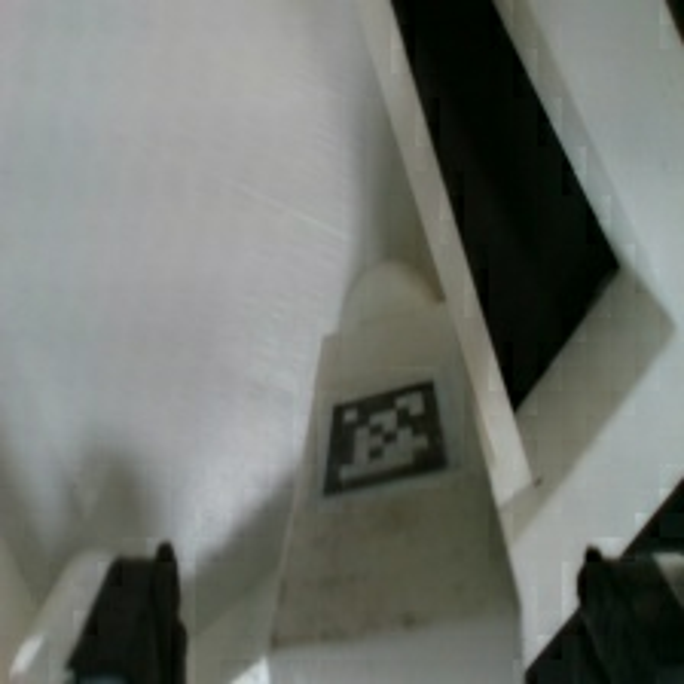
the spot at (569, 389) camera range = 13.5 cm
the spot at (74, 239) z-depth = 14.5 cm
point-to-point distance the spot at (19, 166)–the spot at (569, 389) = 16.1 cm
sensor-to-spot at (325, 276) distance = 14.5 cm
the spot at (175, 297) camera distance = 14.9 cm
